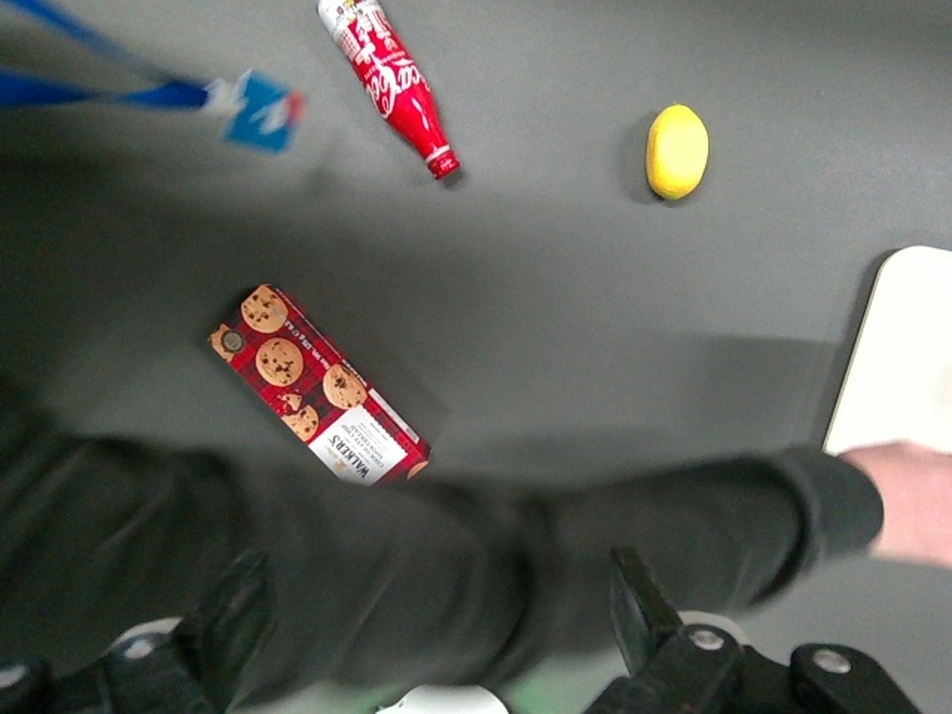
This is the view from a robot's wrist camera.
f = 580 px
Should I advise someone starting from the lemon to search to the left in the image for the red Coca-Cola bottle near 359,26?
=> yes
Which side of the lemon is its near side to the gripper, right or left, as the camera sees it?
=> left
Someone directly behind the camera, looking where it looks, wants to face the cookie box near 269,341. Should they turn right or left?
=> left
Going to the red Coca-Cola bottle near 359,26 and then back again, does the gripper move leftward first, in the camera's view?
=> yes
